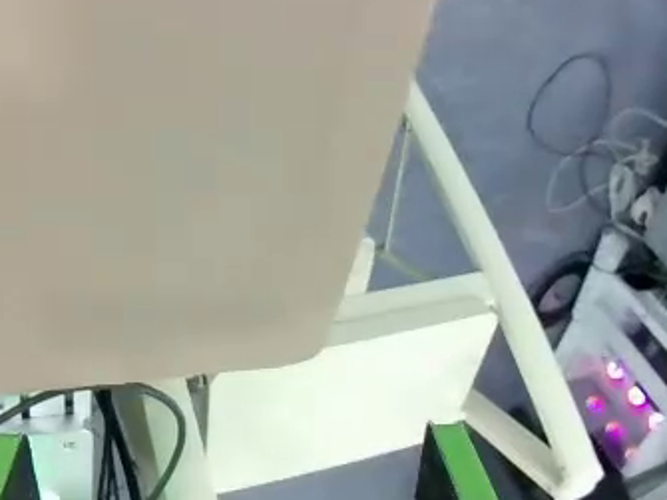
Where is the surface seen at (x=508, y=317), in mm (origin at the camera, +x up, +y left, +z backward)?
(-68, -179, -718)

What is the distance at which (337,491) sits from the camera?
2467 mm

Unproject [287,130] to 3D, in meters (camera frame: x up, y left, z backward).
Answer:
(0.037, 0.014, -0.222)

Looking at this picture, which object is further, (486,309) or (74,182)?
(486,309)

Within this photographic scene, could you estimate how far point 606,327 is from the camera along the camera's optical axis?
2.045 metres

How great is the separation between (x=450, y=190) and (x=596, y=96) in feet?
3.110

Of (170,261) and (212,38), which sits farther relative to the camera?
(170,261)

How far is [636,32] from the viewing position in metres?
1.526

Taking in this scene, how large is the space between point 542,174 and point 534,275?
0.353m

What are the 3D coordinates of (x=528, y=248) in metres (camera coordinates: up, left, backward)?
(0.004, -0.511, -1.838)

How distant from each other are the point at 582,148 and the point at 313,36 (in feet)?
5.314

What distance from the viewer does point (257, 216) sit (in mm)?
239

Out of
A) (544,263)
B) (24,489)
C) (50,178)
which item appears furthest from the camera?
(544,263)

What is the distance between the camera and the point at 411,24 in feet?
0.705

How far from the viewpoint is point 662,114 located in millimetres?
1741

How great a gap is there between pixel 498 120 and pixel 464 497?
147.7 cm

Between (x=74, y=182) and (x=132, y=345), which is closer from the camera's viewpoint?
(x=74, y=182)

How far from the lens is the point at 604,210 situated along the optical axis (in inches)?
74.14

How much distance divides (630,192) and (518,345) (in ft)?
4.310

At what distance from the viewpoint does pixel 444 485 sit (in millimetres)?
125

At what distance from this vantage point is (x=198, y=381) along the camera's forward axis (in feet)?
1.689

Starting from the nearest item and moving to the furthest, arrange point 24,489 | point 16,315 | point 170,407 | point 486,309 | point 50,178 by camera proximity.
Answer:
point 24,489 → point 50,178 → point 16,315 → point 170,407 → point 486,309
